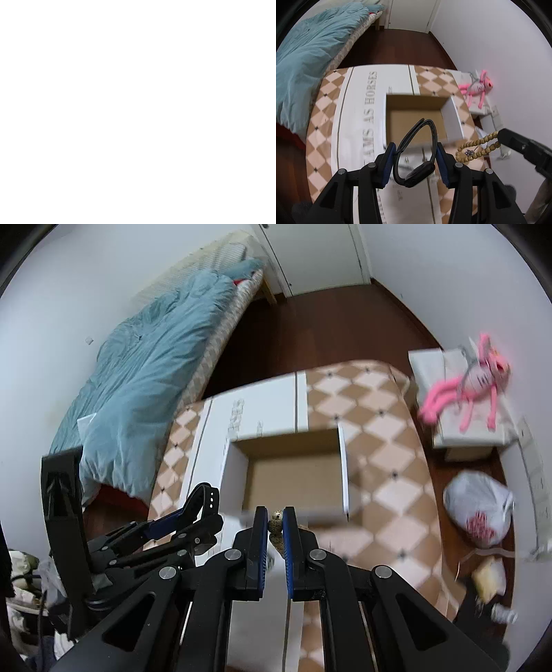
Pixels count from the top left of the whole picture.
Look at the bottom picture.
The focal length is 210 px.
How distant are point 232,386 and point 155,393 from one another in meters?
0.829

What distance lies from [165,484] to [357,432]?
424 mm

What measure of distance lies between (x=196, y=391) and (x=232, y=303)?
27.66 inches

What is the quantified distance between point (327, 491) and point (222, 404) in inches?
13.36

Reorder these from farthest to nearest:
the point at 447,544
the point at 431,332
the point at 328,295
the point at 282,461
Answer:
1. the point at 328,295
2. the point at 431,332
3. the point at 447,544
4. the point at 282,461

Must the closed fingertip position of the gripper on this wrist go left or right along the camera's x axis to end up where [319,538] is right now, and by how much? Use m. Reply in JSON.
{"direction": "right", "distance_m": 0.064}

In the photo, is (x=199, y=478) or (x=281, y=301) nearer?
(x=199, y=478)

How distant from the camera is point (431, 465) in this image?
636 millimetres

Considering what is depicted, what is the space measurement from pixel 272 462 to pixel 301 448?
0.200ft

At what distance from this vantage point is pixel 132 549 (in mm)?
156

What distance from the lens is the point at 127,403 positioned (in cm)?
44.4

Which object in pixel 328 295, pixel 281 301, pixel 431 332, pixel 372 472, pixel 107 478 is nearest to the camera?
pixel 372 472

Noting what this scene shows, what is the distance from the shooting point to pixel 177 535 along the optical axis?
0.490 feet

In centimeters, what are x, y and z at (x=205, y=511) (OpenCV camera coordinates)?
(-6.4, 4.9, 18.5)

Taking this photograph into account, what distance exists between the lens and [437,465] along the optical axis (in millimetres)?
625

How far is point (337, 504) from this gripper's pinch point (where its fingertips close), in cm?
19.4

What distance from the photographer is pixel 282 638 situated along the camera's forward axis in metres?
0.228

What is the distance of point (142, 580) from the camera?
0.297ft

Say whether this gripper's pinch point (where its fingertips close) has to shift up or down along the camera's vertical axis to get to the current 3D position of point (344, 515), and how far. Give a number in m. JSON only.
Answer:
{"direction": "down", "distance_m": 0.036}

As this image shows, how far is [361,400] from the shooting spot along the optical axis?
0.367 metres

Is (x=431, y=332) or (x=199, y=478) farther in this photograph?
(x=431, y=332)

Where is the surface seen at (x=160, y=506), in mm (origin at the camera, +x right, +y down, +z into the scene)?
(-257, 109, 425)

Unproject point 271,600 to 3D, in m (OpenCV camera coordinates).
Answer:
(-0.004, 0.211, 0.265)

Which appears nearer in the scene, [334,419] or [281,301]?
[334,419]

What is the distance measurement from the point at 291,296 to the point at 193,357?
6.022 feet

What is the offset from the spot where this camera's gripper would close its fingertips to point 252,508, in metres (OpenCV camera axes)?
(-0.038, 0.048, 0.217)

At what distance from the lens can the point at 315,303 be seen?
4.935 feet
